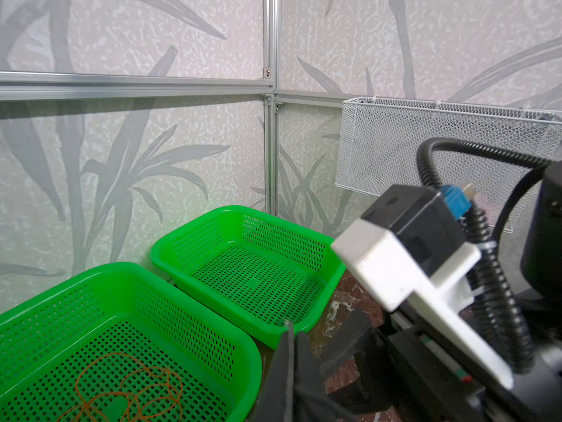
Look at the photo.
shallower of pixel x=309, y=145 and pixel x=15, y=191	pixel x=15, y=191
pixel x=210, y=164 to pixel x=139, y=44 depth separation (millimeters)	189
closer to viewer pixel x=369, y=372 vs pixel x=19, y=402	pixel x=369, y=372
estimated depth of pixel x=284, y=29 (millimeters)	614
